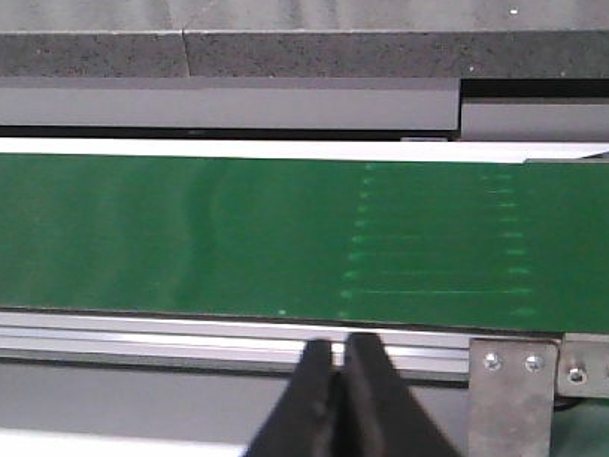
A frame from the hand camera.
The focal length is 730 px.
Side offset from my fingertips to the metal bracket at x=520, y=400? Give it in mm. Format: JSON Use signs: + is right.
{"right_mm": 71}
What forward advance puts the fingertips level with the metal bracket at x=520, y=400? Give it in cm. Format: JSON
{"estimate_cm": 15}
